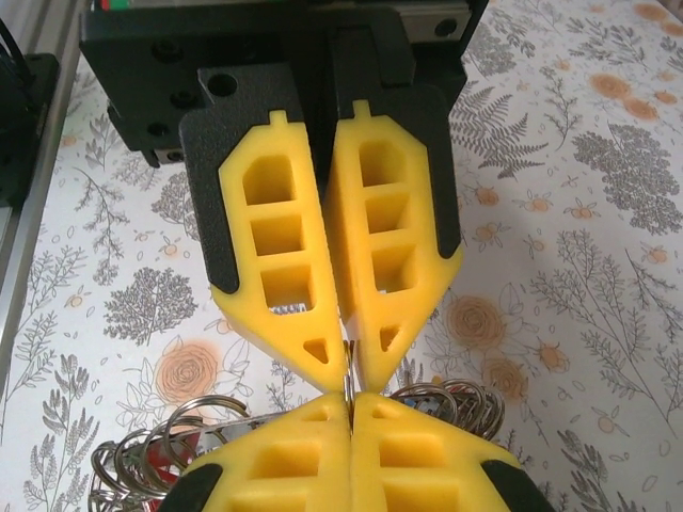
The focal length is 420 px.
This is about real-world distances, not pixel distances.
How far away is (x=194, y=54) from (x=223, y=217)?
0.04m

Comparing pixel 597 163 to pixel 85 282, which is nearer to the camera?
pixel 85 282

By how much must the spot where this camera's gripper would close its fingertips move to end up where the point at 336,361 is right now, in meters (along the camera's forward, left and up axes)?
(-0.003, 0.003, 0.013)

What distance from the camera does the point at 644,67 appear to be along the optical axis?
455mm

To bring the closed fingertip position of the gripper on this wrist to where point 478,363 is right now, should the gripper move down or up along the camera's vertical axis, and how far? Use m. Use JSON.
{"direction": "down", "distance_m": 0.035}

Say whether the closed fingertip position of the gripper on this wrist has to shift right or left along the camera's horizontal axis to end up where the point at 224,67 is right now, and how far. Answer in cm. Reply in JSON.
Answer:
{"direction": "left", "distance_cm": 2.9}

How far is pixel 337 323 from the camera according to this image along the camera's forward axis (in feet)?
0.30

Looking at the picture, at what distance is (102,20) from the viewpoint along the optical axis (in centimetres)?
8.6

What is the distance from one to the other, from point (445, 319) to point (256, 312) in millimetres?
224

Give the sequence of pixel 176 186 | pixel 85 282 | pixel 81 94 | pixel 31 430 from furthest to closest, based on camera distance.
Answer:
pixel 81 94, pixel 176 186, pixel 85 282, pixel 31 430

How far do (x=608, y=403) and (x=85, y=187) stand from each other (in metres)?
0.42

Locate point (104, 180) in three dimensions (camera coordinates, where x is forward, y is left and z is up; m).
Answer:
(0.350, 0.204, 0.064)

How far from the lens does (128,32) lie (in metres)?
0.09

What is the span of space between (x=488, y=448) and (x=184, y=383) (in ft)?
0.78

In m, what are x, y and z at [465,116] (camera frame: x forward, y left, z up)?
(0.404, -0.118, 0.135)

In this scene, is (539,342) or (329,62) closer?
(329,62)

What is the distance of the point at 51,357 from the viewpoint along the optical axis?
269mm

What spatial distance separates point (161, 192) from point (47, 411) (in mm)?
177

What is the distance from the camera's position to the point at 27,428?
246 mm

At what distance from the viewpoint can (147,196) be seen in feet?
1.12

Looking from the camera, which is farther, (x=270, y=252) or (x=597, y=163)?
(x=597, y=163)

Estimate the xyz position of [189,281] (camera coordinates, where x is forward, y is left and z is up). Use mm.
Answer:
(302, 113, -18)

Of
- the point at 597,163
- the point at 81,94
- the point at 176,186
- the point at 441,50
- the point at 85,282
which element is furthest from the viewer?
the point at 81,94

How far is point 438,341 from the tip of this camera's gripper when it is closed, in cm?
20.0

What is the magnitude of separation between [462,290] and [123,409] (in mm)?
237

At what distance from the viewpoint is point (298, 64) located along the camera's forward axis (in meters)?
0.10

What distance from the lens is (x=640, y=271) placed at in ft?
1.03
